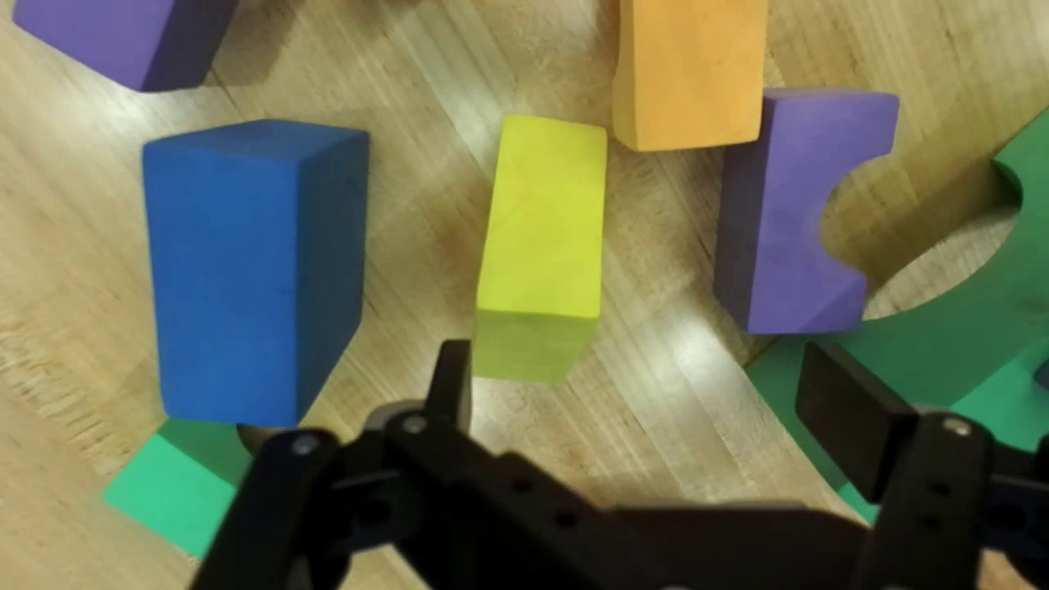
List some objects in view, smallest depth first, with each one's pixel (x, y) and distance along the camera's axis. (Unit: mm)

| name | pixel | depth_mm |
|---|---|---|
| blue block | [256, 229] | 147 |
| purple block | [140, 45] | 170 |
| green block | [974, 350] | 171 |
| yellow block | [689, 74] | 172 |
| yellow block | [538, 294] | 183 |
| purple block | [774, 273] | 193 |
| green block | [182, 483] | 219 |

